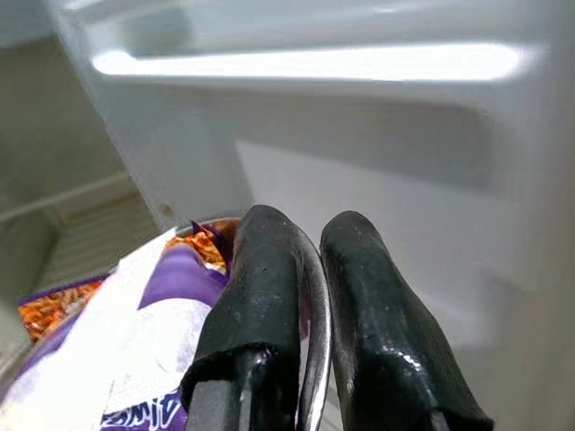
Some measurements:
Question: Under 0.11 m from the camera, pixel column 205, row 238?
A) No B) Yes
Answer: A

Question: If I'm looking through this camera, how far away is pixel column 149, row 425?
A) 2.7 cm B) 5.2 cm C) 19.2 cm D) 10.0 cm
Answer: D

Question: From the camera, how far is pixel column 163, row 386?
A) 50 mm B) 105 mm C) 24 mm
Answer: B

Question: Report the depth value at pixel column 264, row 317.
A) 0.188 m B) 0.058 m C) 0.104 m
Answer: B

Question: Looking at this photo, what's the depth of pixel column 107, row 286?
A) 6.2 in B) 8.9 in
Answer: A

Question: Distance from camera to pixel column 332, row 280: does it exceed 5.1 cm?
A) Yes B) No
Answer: A

